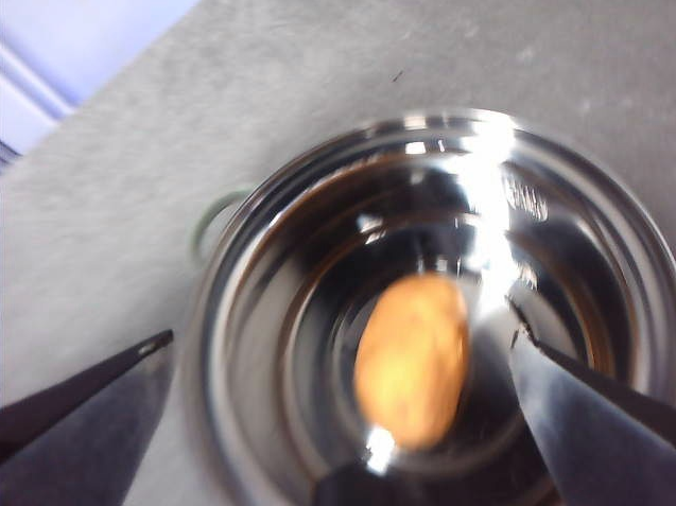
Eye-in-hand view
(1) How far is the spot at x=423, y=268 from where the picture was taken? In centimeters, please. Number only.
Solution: 32.1
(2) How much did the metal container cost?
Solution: Can't tell from the photo.
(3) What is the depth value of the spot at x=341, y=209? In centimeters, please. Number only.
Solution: 29.6
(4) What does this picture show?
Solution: A gripper's two dark jaws reach over a shiny metal bowl with an oval, orange-brown potato-like object inside, on a grey surface.
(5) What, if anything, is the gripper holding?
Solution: The gripper's jaws are open and do not appear to be holding anything.
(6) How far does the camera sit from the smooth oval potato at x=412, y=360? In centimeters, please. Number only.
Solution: 24.8
